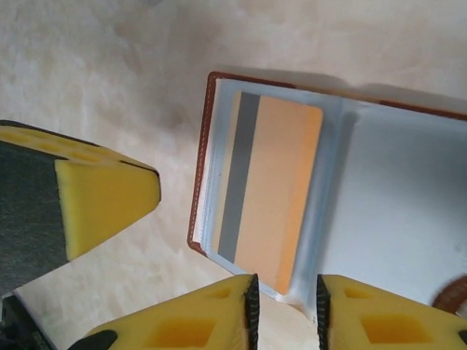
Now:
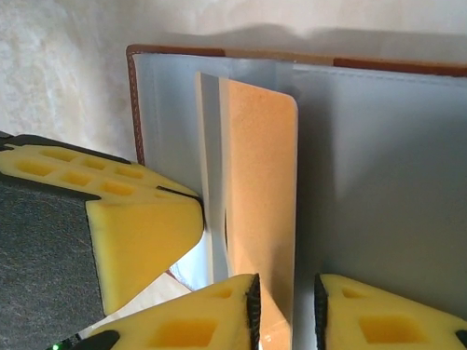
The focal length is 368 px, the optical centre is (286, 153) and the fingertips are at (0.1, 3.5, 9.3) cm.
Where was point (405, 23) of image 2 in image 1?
[415, 85]
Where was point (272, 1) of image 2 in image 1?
[331, 62]
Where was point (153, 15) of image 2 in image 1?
[227, 57]
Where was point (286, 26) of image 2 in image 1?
[340, 78]
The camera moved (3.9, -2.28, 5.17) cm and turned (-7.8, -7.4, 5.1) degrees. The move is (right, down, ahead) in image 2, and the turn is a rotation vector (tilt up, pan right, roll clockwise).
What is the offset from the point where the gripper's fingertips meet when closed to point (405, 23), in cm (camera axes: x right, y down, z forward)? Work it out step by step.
Match in image 1: (415, 85)
Lens distortion: small
With the camera's turn undone = (415, 85) rotated by (7.8, 7.4, -5.1) degrees = (468, 11)
Disparity in x = 468 − 405 = 63 px
Pixels from centre = 468 − 286 = 182 px
Depth = (focal length × move right − pixels from centre × move ahead) ÷ disparity = (368 × 3.9 − 182 × 5.17) ÷ 63 = (1435.2 − 940.94) ÷ 63 = 494.26 ÷ 63 = 7.8 cm
Right of the camera = (x − centre x) × depth ÷ focal length = (405 − 286) × 7.8 ÷ 368 = 2.5 cm
Down from the camera = (y − centre y) × depth ÷ focal length = (23 − 153) × 7.8 ÷ 368 = -2.8 cm
From the fingertips = (right, down, depth) − fingertips = (2.5, -2.8, 7.8) − (0.1, 3.5, 9.3) = (2.4, -6.3, -1.5) cm
Is that point where the fingertips would close? no
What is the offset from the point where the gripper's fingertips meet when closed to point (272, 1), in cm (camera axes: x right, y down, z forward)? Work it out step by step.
Match in image 1: (331, 62)
Lens distortion: small
With the camera's turn undone = (331, 62) rotated by (7.8, 7.4, -5.1) degrees = (372, -2)
Disparity in x = 372 − 272 = 100 px
Pixels from centre = 372 − 286 = 86 px
Depth = (focal length × move right − pixels from centre × move ahead) ÷ disparity = (368 × 3.9 − 86 × 5.17) ÷ 100 = (1435.2 − 444.62) ÷ 100 = 990.58 ÷ 100 = 9.9 cm
Right of the camera = (x − centre x) × depth ÷ focal length = (272 − 286) × 9.9 ÷ 368 = -0.4 cm
Down from the camera = (y − centre y) × depth ÷ focal length = (1 − 153) × 9.9 ÷ 368 = -4.1 cm
From the fingertips = (right, down, depth) − fingertips = (-0.4, -4.1, 9.9) − (0.1, 3.5, 9.3) = (-0.5, -7.6, 0.6) cm
Is that point where the fingertips would close? no
